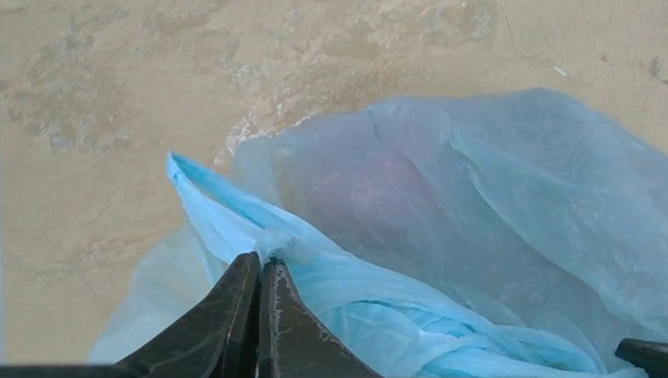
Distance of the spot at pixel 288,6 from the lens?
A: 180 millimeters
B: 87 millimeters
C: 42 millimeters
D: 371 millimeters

D

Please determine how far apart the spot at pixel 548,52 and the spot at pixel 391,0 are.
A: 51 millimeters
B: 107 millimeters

B

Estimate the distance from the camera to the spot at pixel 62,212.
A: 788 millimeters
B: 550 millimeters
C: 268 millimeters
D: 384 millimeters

D

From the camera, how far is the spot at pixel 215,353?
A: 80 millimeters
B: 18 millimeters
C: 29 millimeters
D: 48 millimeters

A

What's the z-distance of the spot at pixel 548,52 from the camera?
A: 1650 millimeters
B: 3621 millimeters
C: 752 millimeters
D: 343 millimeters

D

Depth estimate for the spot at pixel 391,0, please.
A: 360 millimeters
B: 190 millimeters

A

